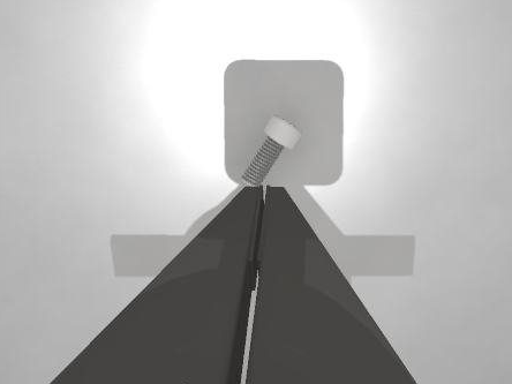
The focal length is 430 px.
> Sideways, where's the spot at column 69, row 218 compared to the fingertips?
Left: 10.0 centimetres.
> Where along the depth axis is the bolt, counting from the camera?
19.3 centimetres.
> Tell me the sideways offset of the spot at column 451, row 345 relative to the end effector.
Right: 8.8 centimetres.
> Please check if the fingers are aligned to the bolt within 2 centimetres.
No.
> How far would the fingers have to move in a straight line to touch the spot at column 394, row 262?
12.6 centimetres.
